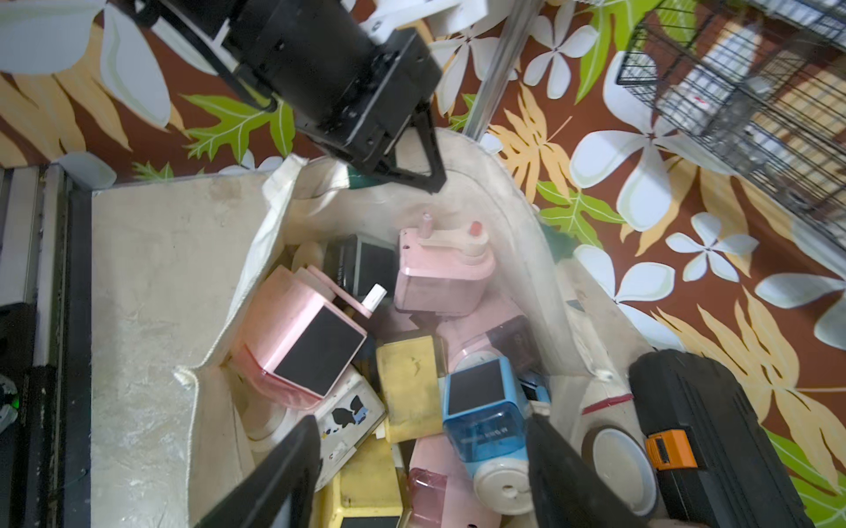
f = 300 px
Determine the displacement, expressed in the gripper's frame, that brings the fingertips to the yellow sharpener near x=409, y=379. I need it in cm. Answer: 1.2 cm left / 10.8 cm down / 12.2 cm forward.
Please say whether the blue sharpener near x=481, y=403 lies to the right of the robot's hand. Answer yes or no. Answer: Yes.
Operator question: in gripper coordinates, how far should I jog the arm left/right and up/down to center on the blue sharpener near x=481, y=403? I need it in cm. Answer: 4.1 cm right / 8.9 cm down.
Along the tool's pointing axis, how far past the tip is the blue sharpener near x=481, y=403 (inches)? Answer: 3.3 in.
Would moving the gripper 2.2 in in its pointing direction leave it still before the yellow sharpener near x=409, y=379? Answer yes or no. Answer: Yes.
